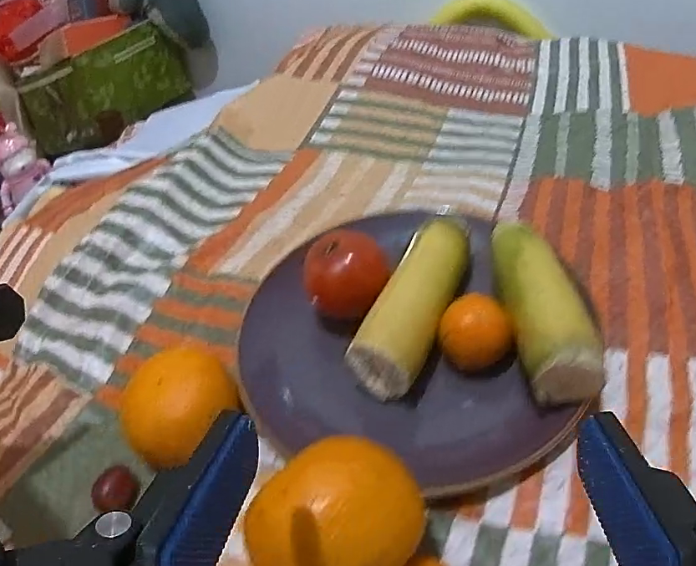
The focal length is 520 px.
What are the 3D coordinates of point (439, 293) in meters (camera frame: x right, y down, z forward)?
(0.047, 0.006, 0.265)

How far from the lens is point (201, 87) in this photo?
1.693 m

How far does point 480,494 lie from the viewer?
8.33 inches

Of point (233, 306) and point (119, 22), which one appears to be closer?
point (233, 306)

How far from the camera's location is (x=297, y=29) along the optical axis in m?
1.426

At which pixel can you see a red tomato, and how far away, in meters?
[346, 273], 0.271 meters

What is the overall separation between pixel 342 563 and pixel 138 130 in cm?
106.0

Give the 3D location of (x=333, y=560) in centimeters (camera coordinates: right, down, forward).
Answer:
(-0.7, 8.6, 14.5)

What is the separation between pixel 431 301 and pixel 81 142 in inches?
59.91

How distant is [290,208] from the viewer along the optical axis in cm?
41.2

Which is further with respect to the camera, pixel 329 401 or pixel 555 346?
pixel 329 401

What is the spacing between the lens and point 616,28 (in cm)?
106.0

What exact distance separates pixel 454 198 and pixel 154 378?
0.262 meters

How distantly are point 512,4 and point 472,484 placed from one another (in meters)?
1.271

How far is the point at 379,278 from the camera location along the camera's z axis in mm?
277

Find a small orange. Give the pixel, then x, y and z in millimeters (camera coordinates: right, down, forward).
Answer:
[473,332], at (60, 24, 245)

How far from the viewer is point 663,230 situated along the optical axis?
316 mm

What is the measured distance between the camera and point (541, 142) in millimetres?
442

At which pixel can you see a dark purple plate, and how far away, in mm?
(294, 370), 272 mm

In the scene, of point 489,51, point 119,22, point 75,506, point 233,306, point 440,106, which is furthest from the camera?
point 119,22
